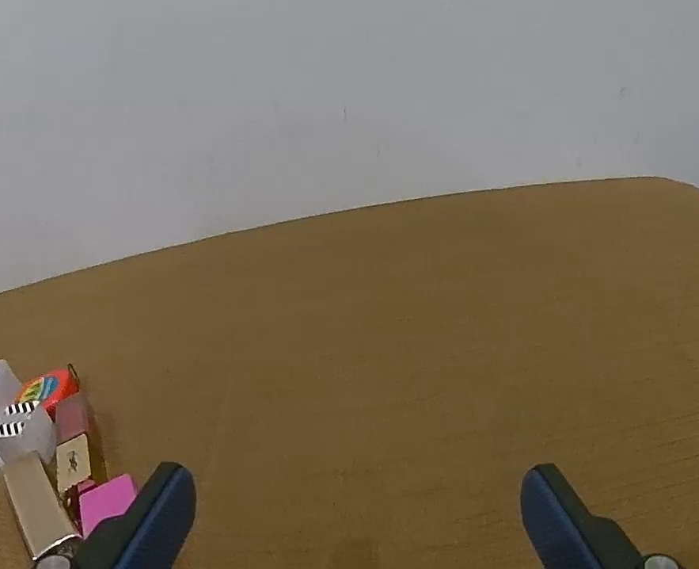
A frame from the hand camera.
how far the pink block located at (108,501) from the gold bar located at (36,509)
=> Approx. 39 mm.
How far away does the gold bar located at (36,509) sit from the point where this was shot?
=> Approx. 170 mm.
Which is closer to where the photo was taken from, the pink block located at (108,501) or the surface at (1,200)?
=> The pink block located at (108,501).
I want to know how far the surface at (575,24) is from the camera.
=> Approx. 400 mm.
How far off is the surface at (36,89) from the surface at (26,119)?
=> Approx. 37 mm.
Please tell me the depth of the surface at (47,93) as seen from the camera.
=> Approx. 405 mm.
